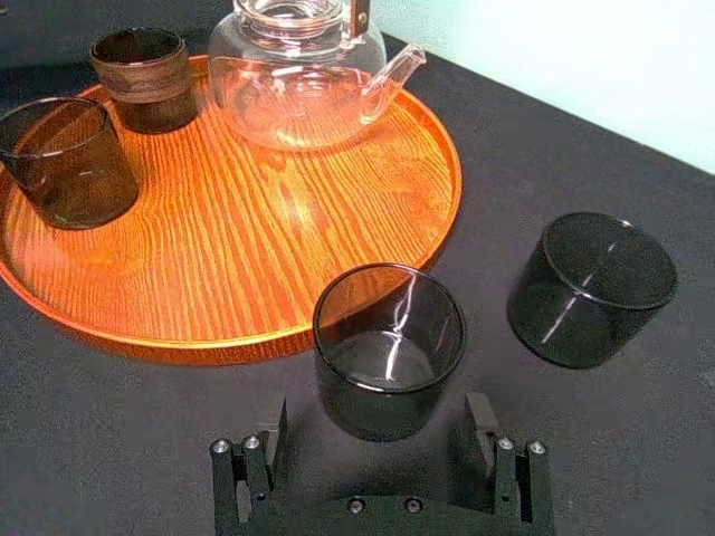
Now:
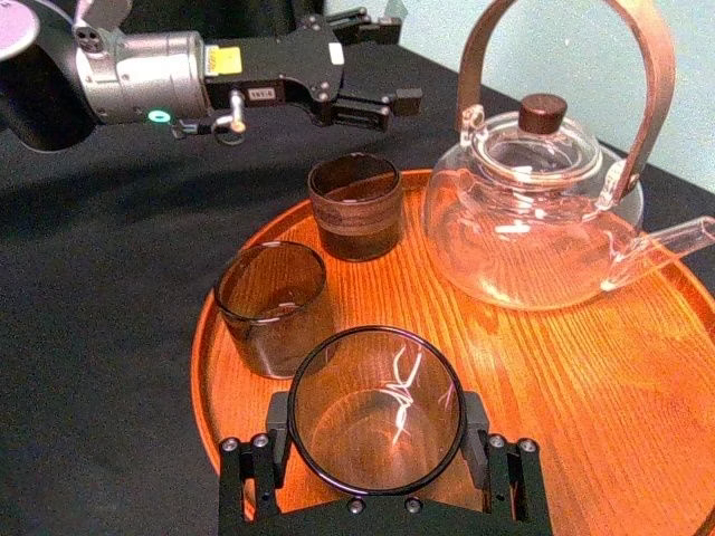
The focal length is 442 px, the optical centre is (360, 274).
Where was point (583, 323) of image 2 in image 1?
[354, 157]
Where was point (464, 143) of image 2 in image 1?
[237, 9]
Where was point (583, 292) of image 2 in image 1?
[349, 126]
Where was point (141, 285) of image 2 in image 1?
out of view
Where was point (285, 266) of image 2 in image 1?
[74, 126]
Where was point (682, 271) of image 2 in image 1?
[421, 107]
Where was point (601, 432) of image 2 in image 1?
[363, 222]
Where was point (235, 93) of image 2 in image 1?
out of view
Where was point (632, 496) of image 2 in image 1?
[381, 254]
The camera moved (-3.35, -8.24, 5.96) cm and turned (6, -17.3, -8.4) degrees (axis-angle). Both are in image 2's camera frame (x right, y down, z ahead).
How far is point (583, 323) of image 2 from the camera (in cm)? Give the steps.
Same point in image 1: (354, 157)
Lens distortion: small
Without the rotation = (354, 157) rotated by (-6, 17.3, 8.4) degrees = (504, 212)
Disparity in y = 212 - 323 = -111 px
Pixels from centre = 212 - 274 = -62 px
Depth = (focal length * move down - pixels from centre * move ahead) / disparity = (442 * (-8.24) - (-62) * 5.96) / (-111) = (-3642.08 - (-369.52)) / (-111) = -3272.56 / (-111) = 29.5 cm
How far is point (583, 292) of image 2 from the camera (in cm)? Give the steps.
Same point in image 1: (349, 126)
Lens distortion: small
Without the rotation = (349, 126) rotated by (-6, 17.3, 8.4) degrees = (503, 180)
Disparity in y = 180 - 292 = -112 px
Pixels from centre = 180 - 274 = -94 px
Depth = (focal length * move down - pixels from centre * move ahead) / disparity = (442 * (-8.24) - (-94) * 5.96) / (-112) = (-3642.08 - (-560.24)) / (-112) = -3081.84 / (-112) = 27.5 cm
